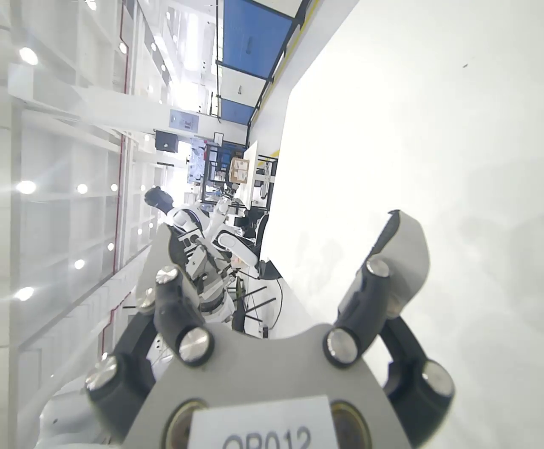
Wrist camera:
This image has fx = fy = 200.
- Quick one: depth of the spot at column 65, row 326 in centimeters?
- 380 centimetres
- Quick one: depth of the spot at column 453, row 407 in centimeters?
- 15 centimetres
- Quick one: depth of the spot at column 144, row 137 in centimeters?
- 557 centimetres
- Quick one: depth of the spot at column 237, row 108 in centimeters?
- 455 centimetres
